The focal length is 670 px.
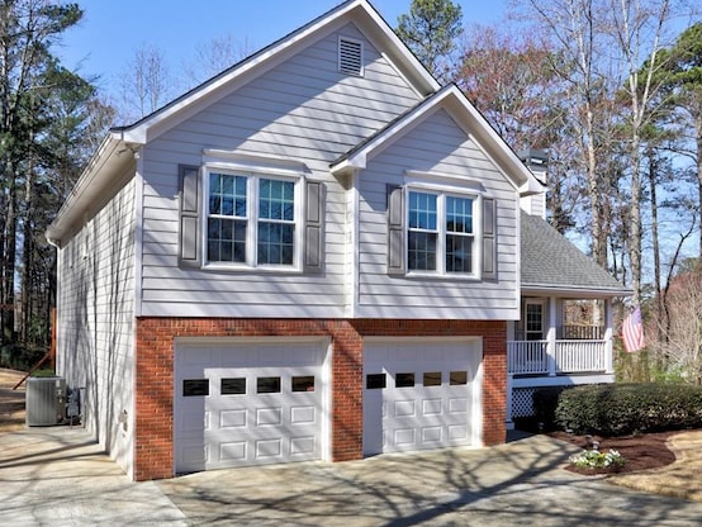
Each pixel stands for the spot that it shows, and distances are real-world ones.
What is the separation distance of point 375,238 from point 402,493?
4.45 m

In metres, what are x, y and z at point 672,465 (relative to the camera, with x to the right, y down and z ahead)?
(5.54, 3.48, 11.62)

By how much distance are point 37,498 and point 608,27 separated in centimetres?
2646

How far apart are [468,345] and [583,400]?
10.3 ft

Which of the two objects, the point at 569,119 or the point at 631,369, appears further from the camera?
the point at 569,119

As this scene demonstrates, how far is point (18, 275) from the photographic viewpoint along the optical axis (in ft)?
131

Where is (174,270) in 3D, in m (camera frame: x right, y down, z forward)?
(-2.76, 0.11, 10.56)

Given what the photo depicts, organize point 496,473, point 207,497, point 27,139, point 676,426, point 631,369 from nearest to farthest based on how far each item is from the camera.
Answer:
point 207,497
point 496,473
point 676,426
point 631,369
point 27,139

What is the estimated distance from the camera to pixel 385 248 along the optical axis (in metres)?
12.2

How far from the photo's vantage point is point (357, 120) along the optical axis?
12617mm

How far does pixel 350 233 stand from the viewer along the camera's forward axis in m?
11.9

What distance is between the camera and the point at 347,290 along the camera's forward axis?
12.0m

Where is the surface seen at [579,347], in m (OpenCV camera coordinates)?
(6.09, 2.24, 17.93)

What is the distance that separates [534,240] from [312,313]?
942 centimetres

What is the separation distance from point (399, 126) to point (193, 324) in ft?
16.5

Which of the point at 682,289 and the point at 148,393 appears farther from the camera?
the point at 682,289

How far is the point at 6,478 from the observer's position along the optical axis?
10.5 m

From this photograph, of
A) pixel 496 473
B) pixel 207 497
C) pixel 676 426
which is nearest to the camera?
pixel 207 497

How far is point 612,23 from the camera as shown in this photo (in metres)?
27.2

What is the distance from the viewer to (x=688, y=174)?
3569cm

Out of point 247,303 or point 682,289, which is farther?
point 682,289

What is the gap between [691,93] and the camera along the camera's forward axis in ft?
106

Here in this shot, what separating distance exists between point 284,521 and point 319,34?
826cm
